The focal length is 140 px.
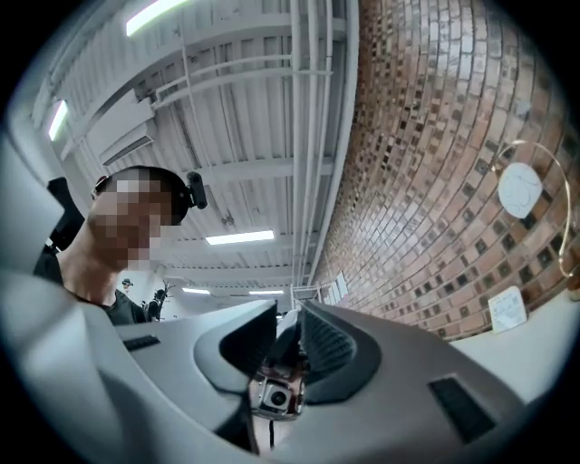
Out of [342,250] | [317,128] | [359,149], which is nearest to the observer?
[359,149]

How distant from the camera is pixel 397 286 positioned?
704 millimetres

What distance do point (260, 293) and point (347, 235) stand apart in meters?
3.94

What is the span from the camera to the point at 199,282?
14.683ft

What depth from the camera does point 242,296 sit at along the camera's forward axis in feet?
14.95

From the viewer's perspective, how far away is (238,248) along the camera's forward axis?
3069 millimetres

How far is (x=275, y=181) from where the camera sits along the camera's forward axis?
2.15 m

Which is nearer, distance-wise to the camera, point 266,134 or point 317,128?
point 317,128

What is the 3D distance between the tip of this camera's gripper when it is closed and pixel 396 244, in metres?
0.93

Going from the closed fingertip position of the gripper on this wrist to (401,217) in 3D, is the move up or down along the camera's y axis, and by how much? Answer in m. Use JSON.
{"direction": "up", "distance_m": 0.129}

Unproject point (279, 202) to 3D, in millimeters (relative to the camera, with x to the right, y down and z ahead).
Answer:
(-160, -516, 2475)

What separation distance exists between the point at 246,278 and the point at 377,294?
152.72 inches

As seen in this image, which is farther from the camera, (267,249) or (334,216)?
(267,249)

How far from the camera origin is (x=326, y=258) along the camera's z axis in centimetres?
231.5

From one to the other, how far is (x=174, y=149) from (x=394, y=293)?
3052 mm

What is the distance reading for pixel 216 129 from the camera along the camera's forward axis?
4.829ft

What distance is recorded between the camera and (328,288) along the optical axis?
2224 mm

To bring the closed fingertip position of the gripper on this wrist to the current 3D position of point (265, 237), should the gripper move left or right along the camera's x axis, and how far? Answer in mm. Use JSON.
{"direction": "left", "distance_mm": 380}

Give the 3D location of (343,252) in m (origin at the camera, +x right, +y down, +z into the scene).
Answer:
(0.671, 0.262, 1.580)

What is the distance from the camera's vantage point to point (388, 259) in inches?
31.80

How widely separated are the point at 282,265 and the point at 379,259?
3.59m

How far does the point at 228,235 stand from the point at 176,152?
1.59 metres

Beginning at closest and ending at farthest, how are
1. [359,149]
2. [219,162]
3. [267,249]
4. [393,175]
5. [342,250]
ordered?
[393,175] → [359,149] → [342,250] → [219,162] → [267,249]

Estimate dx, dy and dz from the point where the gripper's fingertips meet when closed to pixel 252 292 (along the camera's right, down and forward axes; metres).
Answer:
(-1.213, 2.039, 4.257)

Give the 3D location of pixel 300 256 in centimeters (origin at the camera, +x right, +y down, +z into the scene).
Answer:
(27.9, 58.4, 313.0)

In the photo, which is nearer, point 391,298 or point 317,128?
point 391,298

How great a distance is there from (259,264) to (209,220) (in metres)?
2.06
